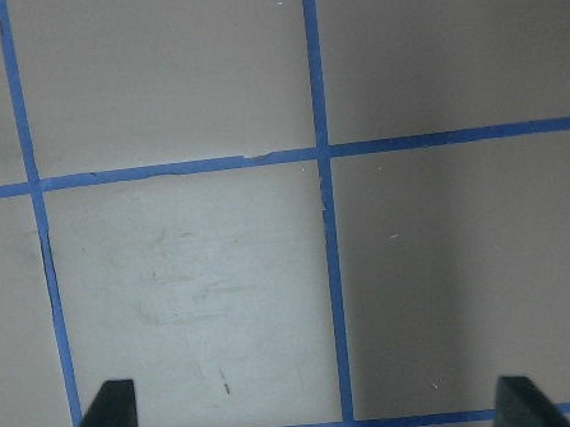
Estimate the camera's range to the spot at pixel (x=7, y=143).
[a] 74 cm [b] 32 cm [c] 49 cm
-> [c]
Tell me how far into the scene the spot at pixel (x=314, y=330) sits, measured from the camera.
[a] 11 cm [b] 50 cm [c] 23 cm [d] 5 cm
-> [b]
Range to the spot at pixel (x=398, y=184)?
[a] 25 cm [b] 48 cm
-> [b]
What's the depth to the spot at pixel (x=161, y=353)?
[a] 14 cm [b] 51 cm [c] 33 cm [d] 22 cm
-> [b]
